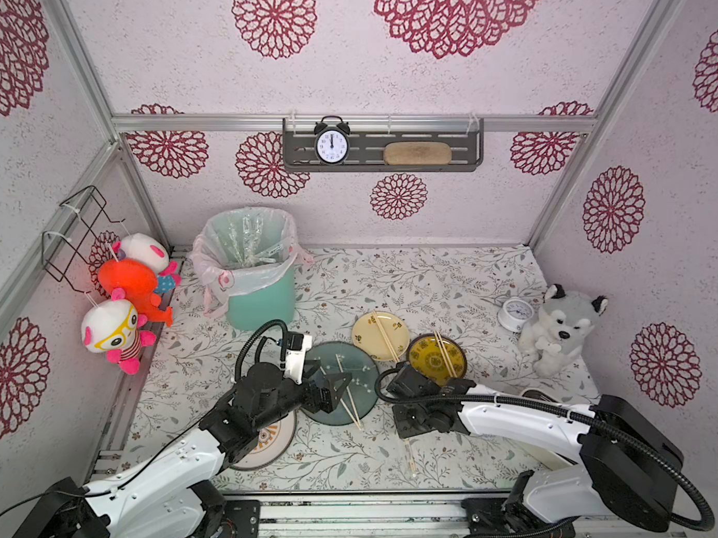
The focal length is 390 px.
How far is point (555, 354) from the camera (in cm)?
91.1
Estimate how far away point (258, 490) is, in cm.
79.9
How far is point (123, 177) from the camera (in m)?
1.031
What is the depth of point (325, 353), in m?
0.983
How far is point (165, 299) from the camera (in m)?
1.126
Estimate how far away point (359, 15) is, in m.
0.785
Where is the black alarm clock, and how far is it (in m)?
(332, 133), 0.911 m
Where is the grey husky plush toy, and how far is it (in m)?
(562, 323), 0.849 m
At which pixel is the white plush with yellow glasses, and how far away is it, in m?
(112, 326), 0.817 m
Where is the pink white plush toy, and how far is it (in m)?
(135, 245), 0.956 m
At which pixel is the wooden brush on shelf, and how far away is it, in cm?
(395, 154), 92.5 cm
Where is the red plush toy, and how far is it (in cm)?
(127, 279), 90.1 cm
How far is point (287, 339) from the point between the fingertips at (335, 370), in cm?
14.8
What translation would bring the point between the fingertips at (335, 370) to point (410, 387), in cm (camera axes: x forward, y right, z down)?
-10.6, 13.2, 0.6
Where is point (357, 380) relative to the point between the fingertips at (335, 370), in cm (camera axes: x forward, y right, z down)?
15.5, 5.5, 6.0
